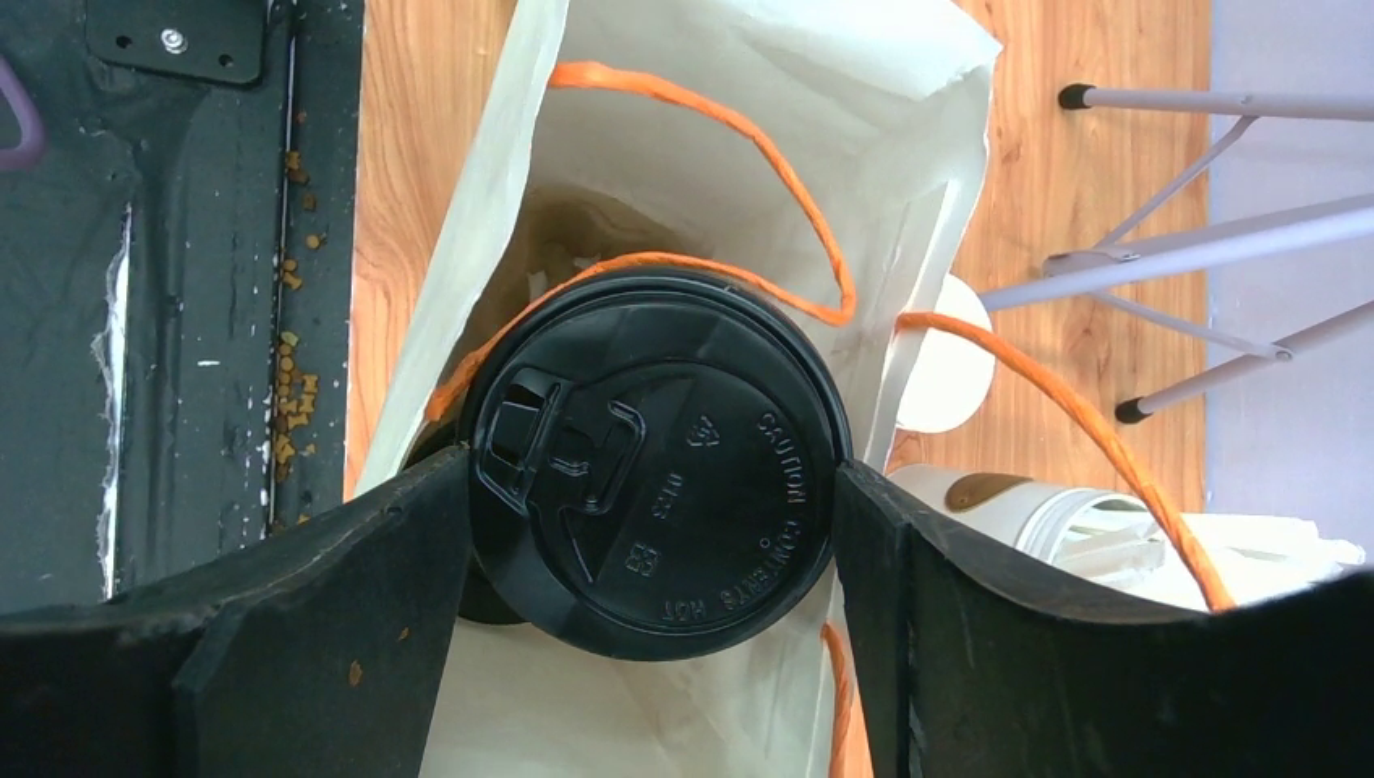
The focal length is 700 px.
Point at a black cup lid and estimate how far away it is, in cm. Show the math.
Pixel: (655, 430)
Endpoints: (629, 272), (685, 655)
Span in pixels = √((685 - 629)² + (655 - 272)²) = 387 px
Physical span ≈ 8.0 cm
Depth = focal length × physical span / span in pixels = 700 × 8.0 / 387 = 14.5 cm
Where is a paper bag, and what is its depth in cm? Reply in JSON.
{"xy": [856, 76], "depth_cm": 18.5}
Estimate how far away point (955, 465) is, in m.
0.516
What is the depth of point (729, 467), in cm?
14.3
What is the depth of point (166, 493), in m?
0.333
